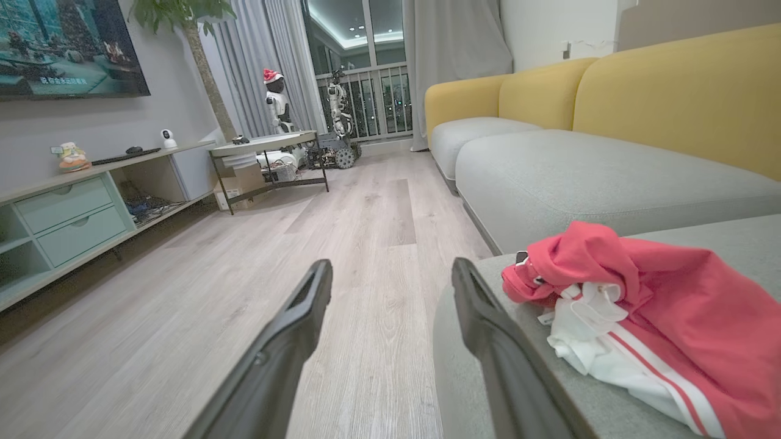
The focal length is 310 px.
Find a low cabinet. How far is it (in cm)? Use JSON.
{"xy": [66, 213], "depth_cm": 128.0}
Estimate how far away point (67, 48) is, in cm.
153.1
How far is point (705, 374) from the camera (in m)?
0.201
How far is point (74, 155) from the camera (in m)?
1.525
